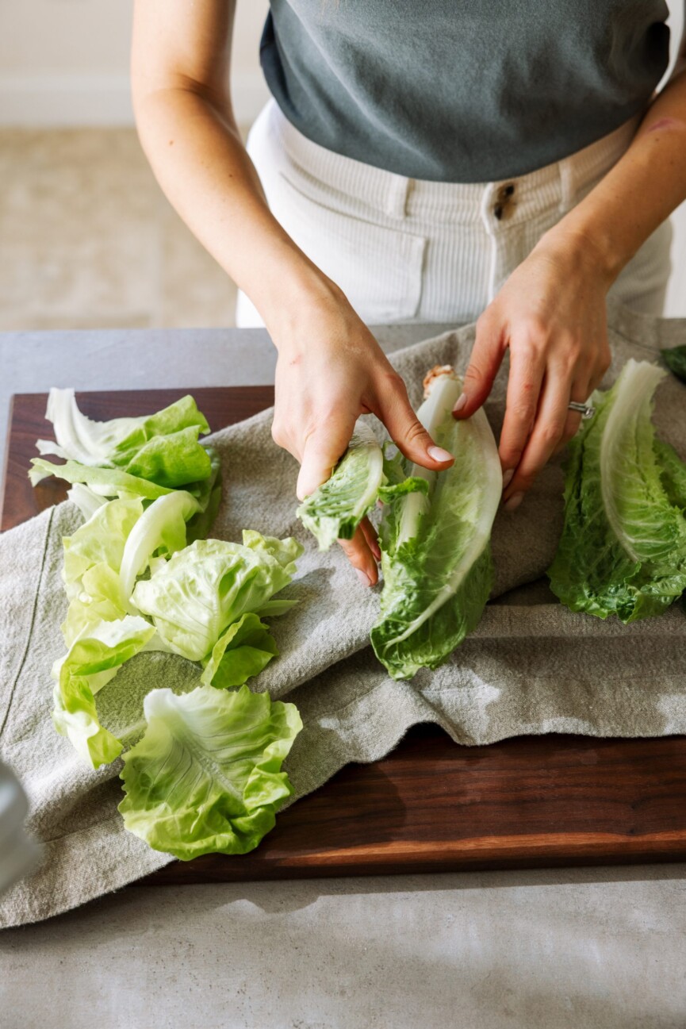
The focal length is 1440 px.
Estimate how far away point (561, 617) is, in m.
0.948
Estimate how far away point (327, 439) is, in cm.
89.8
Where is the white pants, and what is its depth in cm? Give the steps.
Position in the image: (431, 228)
Endpoints: (270, 209), (668, 249)
Size in the image = √((668 − 270)² + (249 − 209)²) = 400 px
True size ≈ 32.7 cm
Distance = focal length × true size / size in the image = 1440 × 32.7 / 400 = 117.7 cm
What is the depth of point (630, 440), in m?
1.044
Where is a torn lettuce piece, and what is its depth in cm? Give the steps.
Position in the image: (439, 543)
Endpoints: (411, 675), (461, 382)
Size in the image = √((461 − 411)² + (675 − 382)²) = 297 px
True size ≈ 18.7 cm
Distance = focal length × true size / size in the image = 1440 × 18.7 / 297 = 90.7 cm
